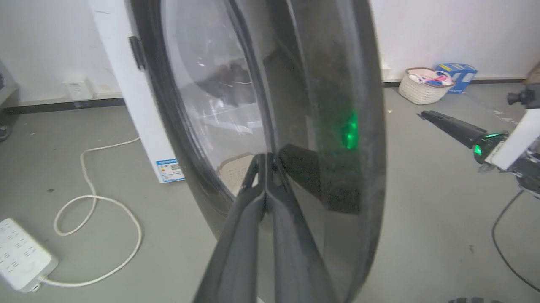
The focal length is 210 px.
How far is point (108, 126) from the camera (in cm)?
90.8
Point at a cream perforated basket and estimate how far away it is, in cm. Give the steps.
Position in the image: (422, 93)
Endpoints: (401, 81), (447, 91)
Size in pixels = sqrt((447 - 401)**2 + (91 - 81)**2) = 47 px
Actual size ~ 28.8 cm
Distance from the camera = focal length * actual size / size in pixels = 210 * 28.8 / 47 = 128.7 cm
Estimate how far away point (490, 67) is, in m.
1.589
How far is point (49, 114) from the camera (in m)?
0.935
